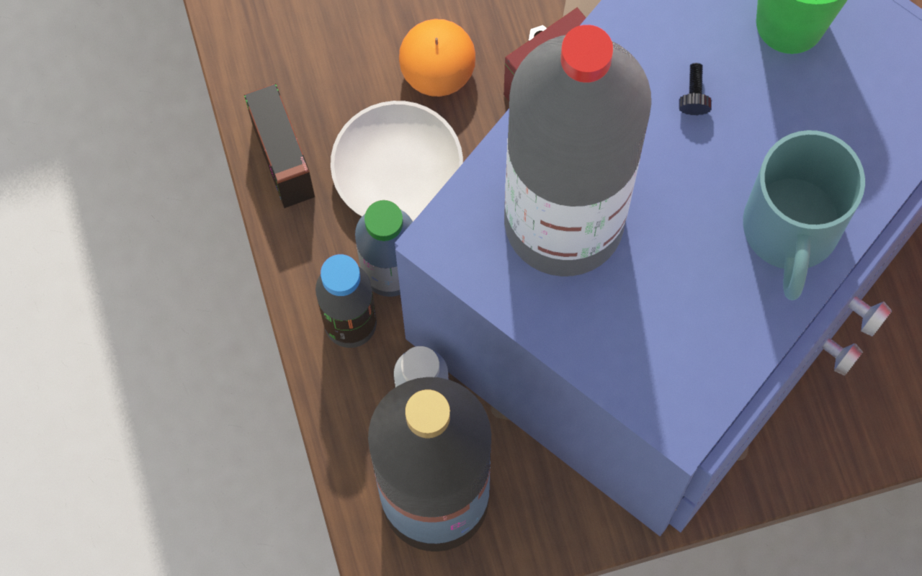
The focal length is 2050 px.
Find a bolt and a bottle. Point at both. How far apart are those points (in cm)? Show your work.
Bolt: pixel (695, 95), depth: about 149.8 cm
Bottle: pixel (431, 462), depth: about 142.4 cm
Offset across the image: about 32.4 cm
Depth offset = 149.8 - 142.4 = 7.4 cm
Distance = sqrt(offset across the image^2 + depth offset^2) = sqrt(32.4^2 + 7.4^2) = 33.2 cm
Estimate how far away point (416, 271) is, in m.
1.500
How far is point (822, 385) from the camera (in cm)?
171.2
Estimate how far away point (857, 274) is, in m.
1.492
